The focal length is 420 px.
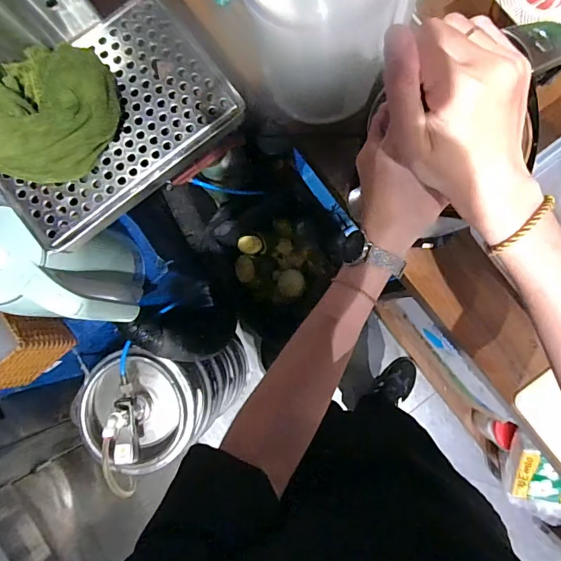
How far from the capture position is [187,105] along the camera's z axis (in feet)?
1.306

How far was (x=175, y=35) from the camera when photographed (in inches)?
15.45

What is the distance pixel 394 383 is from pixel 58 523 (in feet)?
2.927

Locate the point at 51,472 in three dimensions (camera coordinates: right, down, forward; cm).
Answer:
(-43.0, 35.8, 83.1)

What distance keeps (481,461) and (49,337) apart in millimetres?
1206

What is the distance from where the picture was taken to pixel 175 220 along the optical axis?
998 mm

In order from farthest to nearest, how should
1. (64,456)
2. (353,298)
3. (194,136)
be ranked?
(64,456), (194,136), (353,298)

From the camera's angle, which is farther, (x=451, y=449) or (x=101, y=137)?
(x=451, y=449)

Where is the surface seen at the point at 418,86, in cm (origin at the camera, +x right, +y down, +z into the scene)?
(7.5, -10.5, 21.6)

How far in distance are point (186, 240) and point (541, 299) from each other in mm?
880

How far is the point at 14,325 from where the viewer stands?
665 millimetres

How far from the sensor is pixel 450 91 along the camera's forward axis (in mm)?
207

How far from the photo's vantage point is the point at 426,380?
1311mm

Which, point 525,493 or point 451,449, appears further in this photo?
point 451,449

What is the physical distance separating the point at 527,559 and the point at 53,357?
1.374 m

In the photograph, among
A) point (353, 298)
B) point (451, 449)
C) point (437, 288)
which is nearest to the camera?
point (353, 298)

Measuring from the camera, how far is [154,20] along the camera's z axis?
39.3cm

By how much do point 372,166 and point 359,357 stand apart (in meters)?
1.076

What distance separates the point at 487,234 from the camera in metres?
0.256

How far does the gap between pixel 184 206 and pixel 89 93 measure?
25.54 inches

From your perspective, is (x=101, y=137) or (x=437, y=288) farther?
(x=437, y=288)

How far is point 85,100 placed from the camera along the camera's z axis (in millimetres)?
354

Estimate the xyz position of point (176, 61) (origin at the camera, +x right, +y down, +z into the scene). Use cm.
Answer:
(-10.1, -21.5, 39.8)
